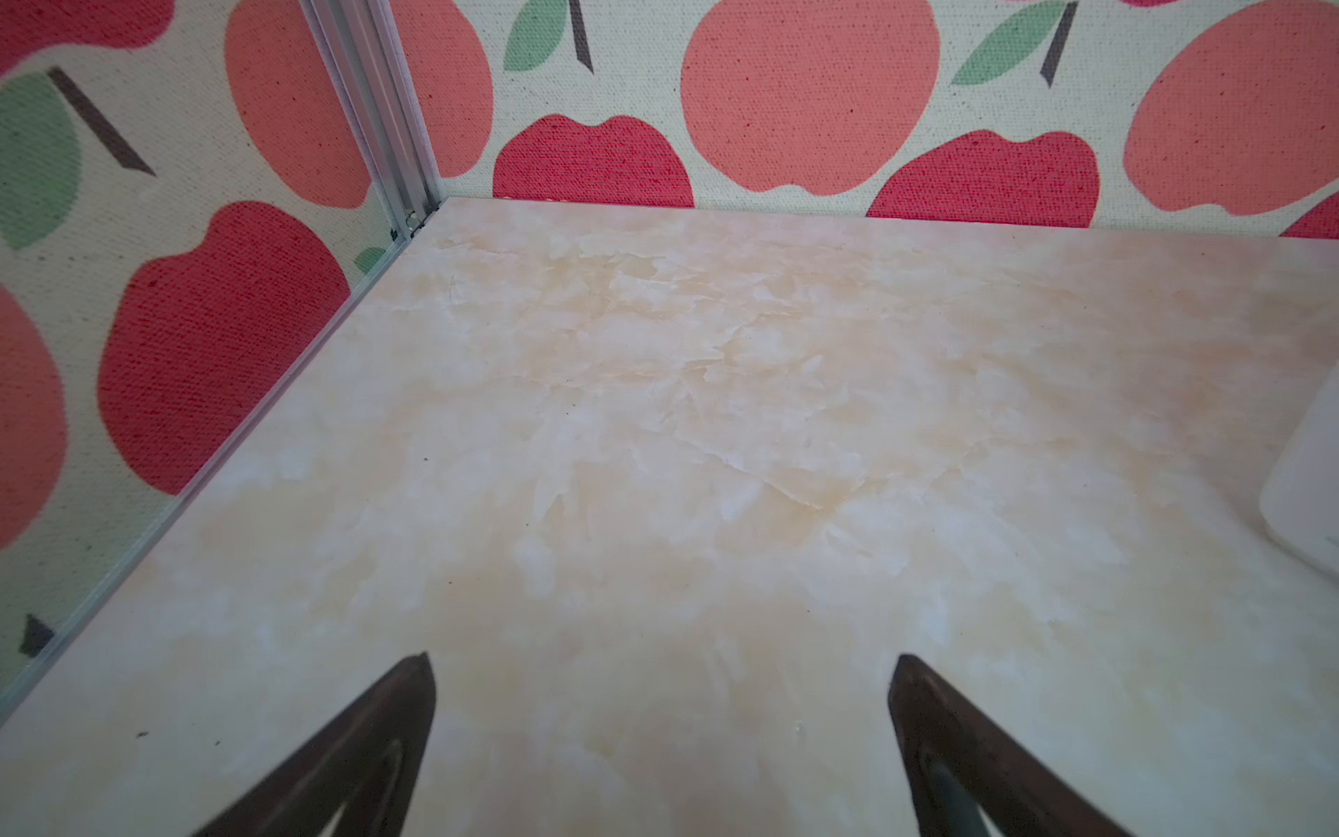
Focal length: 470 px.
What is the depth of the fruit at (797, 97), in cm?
35.4
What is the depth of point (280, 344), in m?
0.319
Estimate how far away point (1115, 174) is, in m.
0.373
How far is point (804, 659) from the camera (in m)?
0.163
